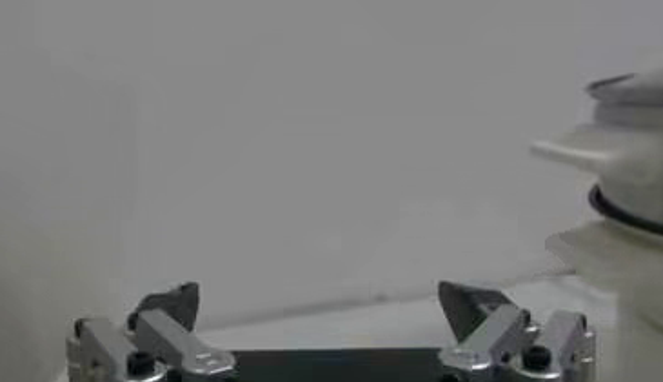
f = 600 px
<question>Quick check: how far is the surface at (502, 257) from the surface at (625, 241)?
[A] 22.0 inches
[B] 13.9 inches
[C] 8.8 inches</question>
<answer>B</answer>
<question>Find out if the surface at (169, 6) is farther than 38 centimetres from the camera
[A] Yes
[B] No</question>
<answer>A</answer>
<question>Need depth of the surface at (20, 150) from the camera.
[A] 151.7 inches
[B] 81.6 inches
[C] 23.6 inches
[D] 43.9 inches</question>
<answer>C</answer>
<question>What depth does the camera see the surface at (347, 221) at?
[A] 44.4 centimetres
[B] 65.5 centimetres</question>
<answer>B</answer>
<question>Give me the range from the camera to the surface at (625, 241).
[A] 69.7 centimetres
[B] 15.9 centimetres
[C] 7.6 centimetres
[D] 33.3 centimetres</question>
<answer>D</answer>
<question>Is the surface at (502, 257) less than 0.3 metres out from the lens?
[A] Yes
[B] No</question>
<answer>B</answer>
